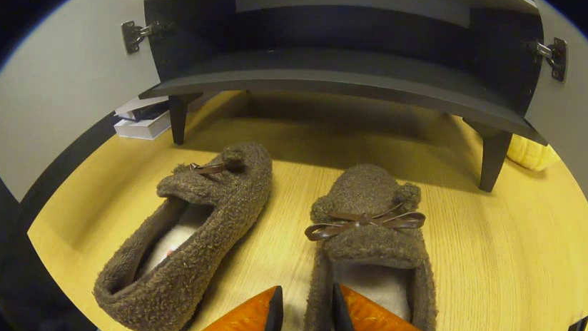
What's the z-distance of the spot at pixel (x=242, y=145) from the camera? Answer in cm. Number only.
22.5

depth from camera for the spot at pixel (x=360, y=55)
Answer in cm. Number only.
30.5

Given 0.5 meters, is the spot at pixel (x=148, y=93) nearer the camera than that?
yes

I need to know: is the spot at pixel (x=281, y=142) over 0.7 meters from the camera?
no

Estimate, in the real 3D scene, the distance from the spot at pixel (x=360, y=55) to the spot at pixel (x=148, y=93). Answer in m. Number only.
0.310

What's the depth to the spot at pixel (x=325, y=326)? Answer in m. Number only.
0.098

